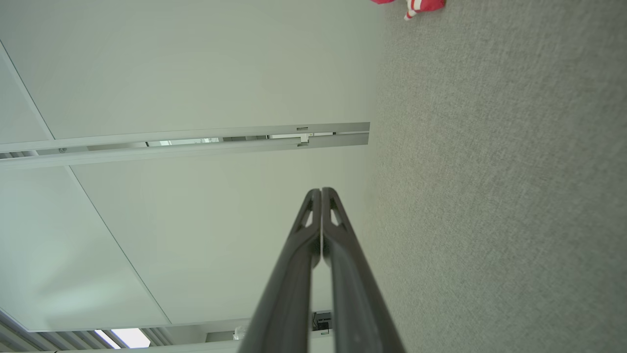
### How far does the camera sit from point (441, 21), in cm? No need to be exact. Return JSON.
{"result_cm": 20}

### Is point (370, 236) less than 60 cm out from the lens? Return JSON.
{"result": true}

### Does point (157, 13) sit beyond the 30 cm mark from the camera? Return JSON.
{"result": true}

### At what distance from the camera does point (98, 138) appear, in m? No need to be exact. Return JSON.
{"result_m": 0.73}

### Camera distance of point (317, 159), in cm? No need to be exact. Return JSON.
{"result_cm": 82}

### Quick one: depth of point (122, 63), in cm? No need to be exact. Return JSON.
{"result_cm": 63}

